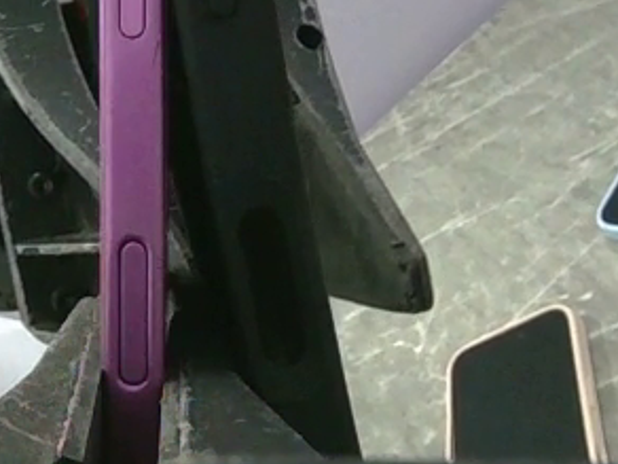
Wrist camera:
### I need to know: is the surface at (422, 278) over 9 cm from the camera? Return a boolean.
True

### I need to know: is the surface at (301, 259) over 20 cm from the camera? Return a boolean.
False

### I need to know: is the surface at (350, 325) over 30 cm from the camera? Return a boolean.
True

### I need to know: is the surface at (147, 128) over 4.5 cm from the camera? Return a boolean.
True

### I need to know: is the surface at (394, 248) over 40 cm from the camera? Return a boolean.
False

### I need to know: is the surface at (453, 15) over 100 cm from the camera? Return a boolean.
False

